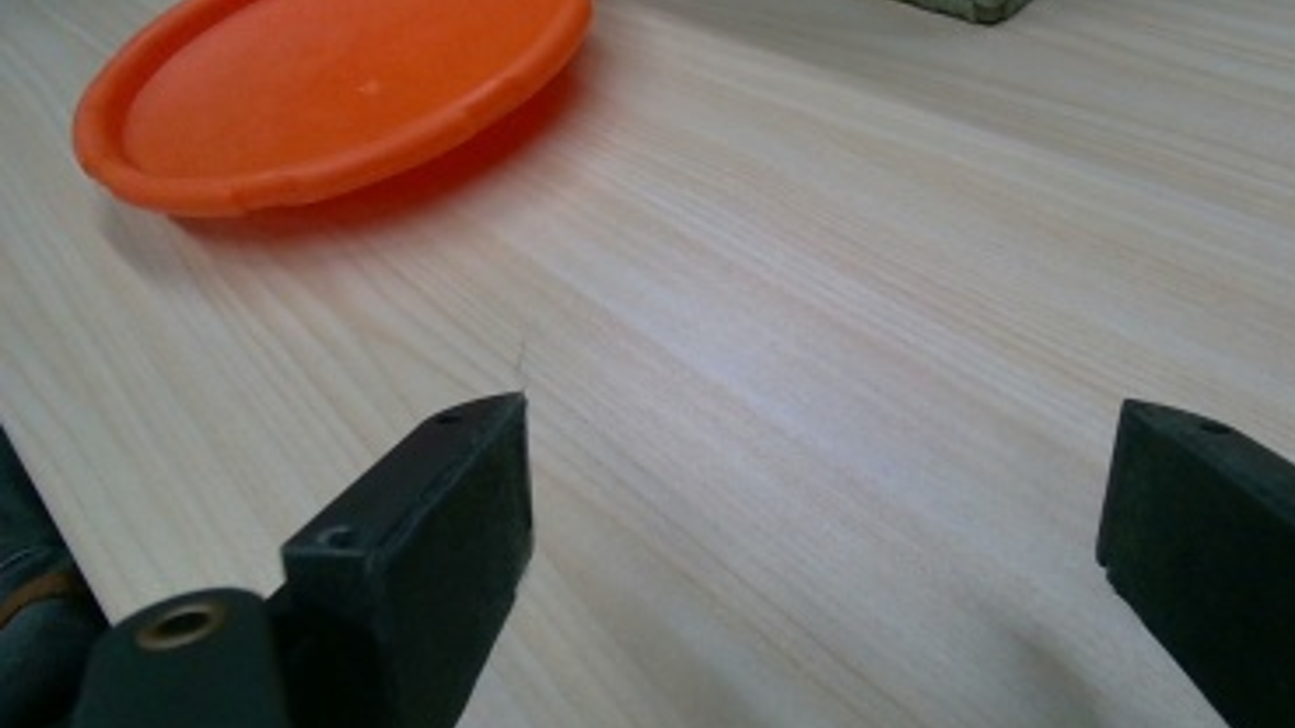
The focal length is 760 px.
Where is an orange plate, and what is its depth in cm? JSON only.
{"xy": [330, 64], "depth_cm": 24.2}
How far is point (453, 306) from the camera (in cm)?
17.9
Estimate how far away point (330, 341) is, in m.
0.177
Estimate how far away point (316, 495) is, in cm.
15.1
